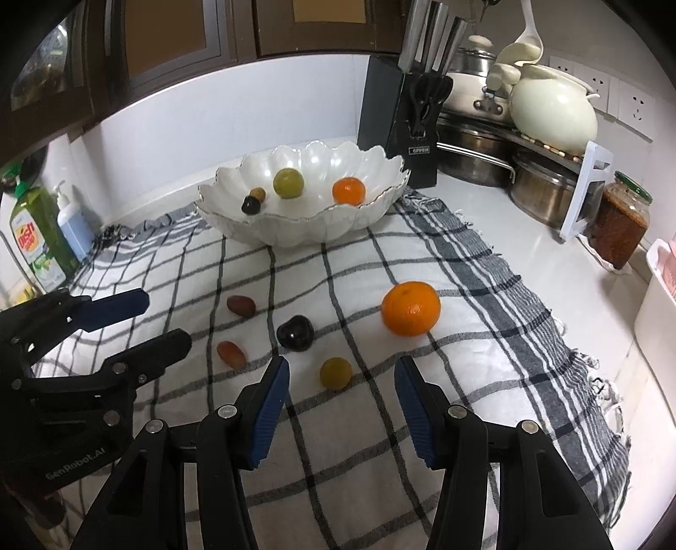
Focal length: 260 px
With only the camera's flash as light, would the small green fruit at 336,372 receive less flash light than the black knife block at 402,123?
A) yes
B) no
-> B
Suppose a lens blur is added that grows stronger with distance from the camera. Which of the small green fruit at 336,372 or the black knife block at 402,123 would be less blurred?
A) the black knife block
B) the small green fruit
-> B
